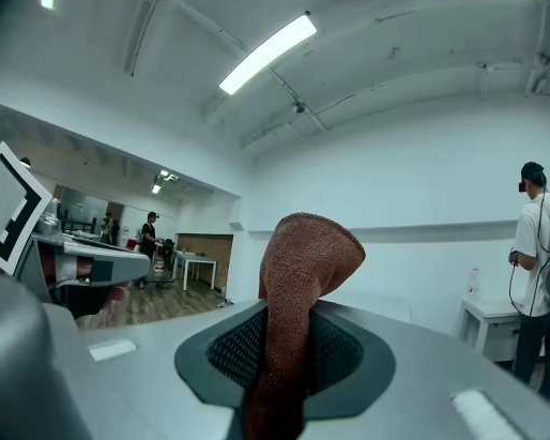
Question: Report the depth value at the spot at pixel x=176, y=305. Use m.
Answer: 2.25

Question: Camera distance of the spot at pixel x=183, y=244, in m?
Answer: 5.86

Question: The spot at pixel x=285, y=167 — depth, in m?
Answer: 2.58

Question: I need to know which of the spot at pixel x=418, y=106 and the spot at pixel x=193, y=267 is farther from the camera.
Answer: spot at pixel x=193, y=267

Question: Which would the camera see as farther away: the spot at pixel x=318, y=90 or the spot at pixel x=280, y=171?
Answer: spot at pixel x=280, y=171

